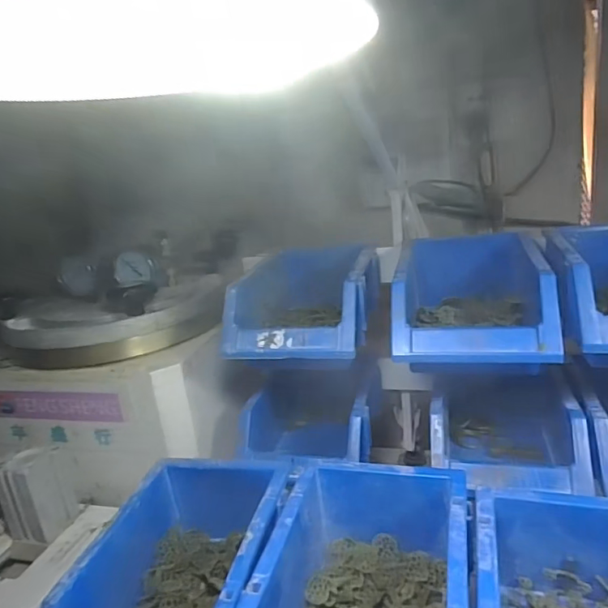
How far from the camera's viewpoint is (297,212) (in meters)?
0.793

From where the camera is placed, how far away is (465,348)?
1.240 ft

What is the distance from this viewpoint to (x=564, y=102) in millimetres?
712

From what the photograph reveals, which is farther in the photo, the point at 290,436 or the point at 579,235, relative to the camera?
the point at 290,436

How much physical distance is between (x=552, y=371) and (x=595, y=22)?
537 mm

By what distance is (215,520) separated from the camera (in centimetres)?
44.9

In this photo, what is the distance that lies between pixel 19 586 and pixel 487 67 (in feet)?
2.653

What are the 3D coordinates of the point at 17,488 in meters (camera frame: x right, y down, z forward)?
(-0.258, 0.166, 0.434)

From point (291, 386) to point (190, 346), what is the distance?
0.475 feet

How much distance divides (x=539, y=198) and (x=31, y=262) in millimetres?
1051

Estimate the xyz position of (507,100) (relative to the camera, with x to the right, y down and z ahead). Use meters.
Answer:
(0.292, -0.293, 0.694)

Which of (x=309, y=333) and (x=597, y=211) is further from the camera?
(x=597, y=211)

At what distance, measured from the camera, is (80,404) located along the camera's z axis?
0.491 metres

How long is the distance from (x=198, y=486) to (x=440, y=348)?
9.81 inches

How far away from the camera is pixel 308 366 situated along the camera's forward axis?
0.594 meters

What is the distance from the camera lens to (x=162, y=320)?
1.641ft

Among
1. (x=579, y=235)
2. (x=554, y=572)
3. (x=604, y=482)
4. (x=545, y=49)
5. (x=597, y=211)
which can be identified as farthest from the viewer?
(x=597, y=211)

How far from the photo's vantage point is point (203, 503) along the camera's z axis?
442 mm

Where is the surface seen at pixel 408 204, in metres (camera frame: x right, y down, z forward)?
(0.118, -0.112, 0.546)

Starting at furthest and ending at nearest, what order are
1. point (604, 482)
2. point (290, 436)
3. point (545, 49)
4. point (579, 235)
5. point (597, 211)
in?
point (597, 211) > point (545, 49) > point (290, 436) > point (579, 235) > point (604, 482)

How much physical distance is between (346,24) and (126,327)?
0.587 metres

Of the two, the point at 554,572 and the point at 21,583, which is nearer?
the point at 554,572

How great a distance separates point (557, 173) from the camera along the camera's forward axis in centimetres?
72.1
